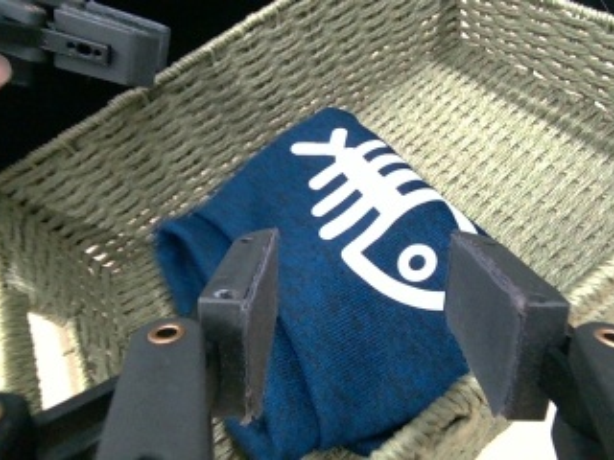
the garment near column 346, row 288 distance from viewpoint: 22.4 centimetres.
range to the point at column 181, row 77: 27.7 centimetres.
farther target (the point at column 73, row 340, the point at column 530, row 188): The point at column 530, row 188.
the point at column 0, row 301 z distance from camera: 20.0 centimetres.
